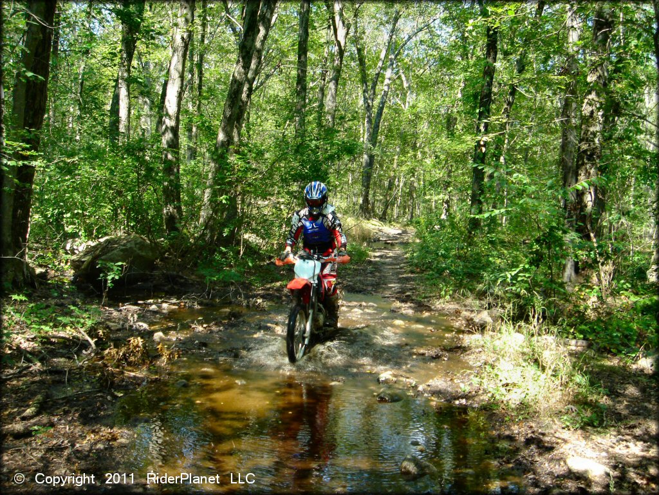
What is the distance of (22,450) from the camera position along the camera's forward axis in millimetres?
3279

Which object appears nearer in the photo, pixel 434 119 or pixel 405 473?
pixel 405 473

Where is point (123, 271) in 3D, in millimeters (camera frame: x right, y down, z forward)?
(-4232, 482, 8984)

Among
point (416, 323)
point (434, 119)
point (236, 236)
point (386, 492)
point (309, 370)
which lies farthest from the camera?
point (434, 119)

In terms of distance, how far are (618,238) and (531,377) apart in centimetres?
475

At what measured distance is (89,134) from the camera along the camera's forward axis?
11.4 m

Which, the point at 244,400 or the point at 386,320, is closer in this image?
the point at 244,400

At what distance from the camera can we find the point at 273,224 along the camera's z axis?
10.9 meters

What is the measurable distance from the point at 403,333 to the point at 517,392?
3.14 metres

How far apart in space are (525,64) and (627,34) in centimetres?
477

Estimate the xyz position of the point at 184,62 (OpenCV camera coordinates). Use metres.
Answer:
(-3.97, -5.06, 11.98)

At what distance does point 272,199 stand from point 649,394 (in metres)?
8.12

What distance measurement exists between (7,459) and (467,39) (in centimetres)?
1526

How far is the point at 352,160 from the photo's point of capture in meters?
14.2

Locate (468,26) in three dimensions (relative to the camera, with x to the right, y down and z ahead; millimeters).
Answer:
(2816, -4455, 8852)

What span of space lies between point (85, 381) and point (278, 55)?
767 inches

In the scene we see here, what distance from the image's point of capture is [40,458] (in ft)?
10.6

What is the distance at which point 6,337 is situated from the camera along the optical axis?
505 centimetres

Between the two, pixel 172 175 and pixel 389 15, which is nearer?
pixel 172 175

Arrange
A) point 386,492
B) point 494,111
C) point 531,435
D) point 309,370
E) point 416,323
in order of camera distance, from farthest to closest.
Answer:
point 494,111 > point 416,323 > point 309,370 > point 531,435 > point 386,492

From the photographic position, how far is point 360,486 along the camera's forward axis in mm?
3426

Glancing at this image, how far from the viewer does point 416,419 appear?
4.68 metres

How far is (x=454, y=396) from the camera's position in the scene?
528 cm
